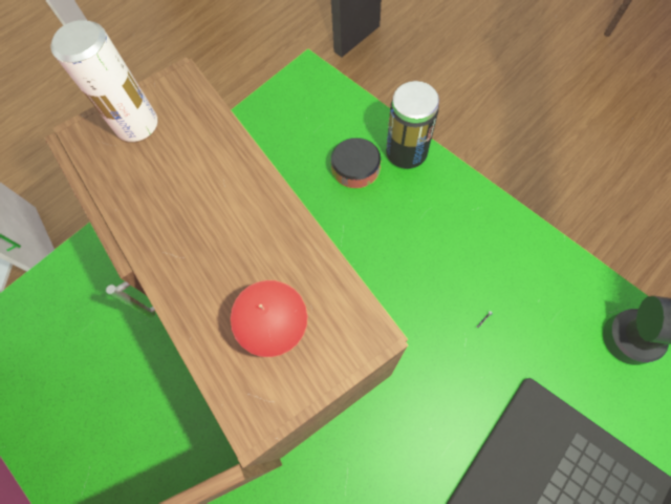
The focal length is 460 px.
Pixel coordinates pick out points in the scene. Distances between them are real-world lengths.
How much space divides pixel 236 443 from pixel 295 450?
235mm

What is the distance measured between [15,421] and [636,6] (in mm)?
2628

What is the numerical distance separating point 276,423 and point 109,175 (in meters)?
0.345

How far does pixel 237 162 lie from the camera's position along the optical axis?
536mm

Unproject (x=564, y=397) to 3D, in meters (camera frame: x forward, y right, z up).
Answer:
(0.641, 0.322, -0.204)

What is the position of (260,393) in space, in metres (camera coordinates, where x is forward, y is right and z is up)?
(0.436, -0.072, -0.135)

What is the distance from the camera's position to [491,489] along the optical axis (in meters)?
0.591

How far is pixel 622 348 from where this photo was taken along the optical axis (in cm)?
63.1

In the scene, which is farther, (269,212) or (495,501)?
(495,501)

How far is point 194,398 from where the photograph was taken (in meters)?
0.662

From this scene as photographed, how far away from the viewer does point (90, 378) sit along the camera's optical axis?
0.680 metres

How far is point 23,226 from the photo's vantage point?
5.103 ft

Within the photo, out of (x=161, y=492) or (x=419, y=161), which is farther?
(x=419, y=161)

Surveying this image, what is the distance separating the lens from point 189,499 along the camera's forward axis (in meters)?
0.404

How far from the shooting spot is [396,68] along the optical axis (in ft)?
6.406

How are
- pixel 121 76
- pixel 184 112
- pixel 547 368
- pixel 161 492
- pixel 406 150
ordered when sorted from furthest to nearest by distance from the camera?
pixel 406 150 > pixel 547 368 > pixel 161 492 > pixel 184 112 > pixel 121 76

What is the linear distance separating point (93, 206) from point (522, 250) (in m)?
0.613

